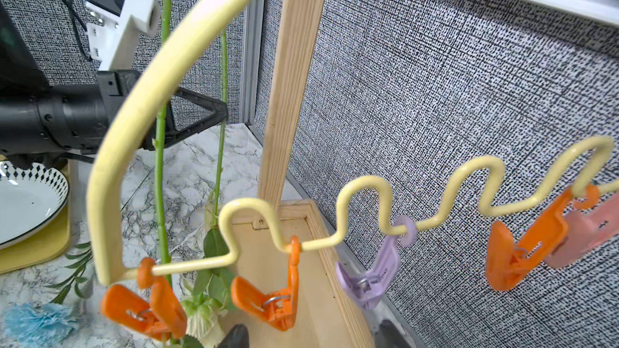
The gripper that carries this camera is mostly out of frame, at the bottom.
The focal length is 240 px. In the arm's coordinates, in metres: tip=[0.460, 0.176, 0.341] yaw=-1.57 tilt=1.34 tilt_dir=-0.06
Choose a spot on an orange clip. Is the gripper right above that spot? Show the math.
Orange clip: at (158, 319)
Spot straight below the gripper: below the picture
Offset right in the picture ≈ -0.072 m
Offset up in the picture ≈ 0.020 m
Picture right, in the arm's axes = (cos(yaw), sin(yaw)) = (cos(-1.57), sin(-1.57)) = (0.001, -1.000)
Picture up, in the arm's axes = (-sin(yaw), cos(yaw)) = (1.000, 0.001)
Move = offset right * picture right + offset up * picture up = -0.072 * (0.001, -1.000) + 0.020 * (1.000, 0.001) = (0.020, 0.072) m
Target = tip + move = (0.460, 0.176) + (0.020, 0.072) = (0.480, 0.248) m
Length of the move = sqrt(0.020^2 + 0.072^2) = 0.075 m
Lined up (within 0.02 m)? 0.075 >= 0.02, so no
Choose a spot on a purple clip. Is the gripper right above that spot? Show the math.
Purple clip: at (386, 264)
Spot straight below the gripper: below the picture
Offset right in the picture ≈ 0.038 m
Offset up in the picture ≈ 0.038 m
Picture right, in the arm's axes = (cos(yaw), sin(yaw)) = (cos(-1.57), sin(-1.57)) = (0.001, -1.000)
Picture up, in the arm's axes = (-sin(yaw), cos(yaw)) = (1.000, 0.001)
Move = offset right * picture right + offset up * picture up = 0.038 * (0.001, -1.000) + 0.038 * (1.000, 0.001) = (0.038, -0.038) m
Target = tip + move = (0.460, 0.176) + (0.038, -0.038) = (0.498, 0.138) m
Length of the move = sqrt(0.038^2 + (-0.038)^2) = 0.054 m
Lined up (within 0.02 m)? 0.054 >= 0.02, so no
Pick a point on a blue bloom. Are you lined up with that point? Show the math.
Blue bloom: at (40, 326)
Spot straight below the gripper: below the picture
Offset right in the picture ≈ -0.283 m
Offset up in the picture ≈ 0.097 m
Picture right, in the arm's axes = (cos(yaw), sin(yaw)) = (cos(-1.57), sin(-1.57)) = (0.001, -1.000)
Picture up, in the arm's axes = (-sin(yaw), cos(yaw)) = (1.000, 0.001)
Move = offset right * picture right + offset up * picture up = -0.283 * (0.001, -1.000) + 0.097 * (1.000, 0.001) = (0.097, 0.283) m
Target = tip + move = (0.460, 0.176) + (0.097, 0.283) = (0.557, 0.459) m
Length of the move = sqrt(0.097^2 + 0.283^2) = 0.299 m
Lined up (within 0.02 m)? 0.299 >= 0.02, so no
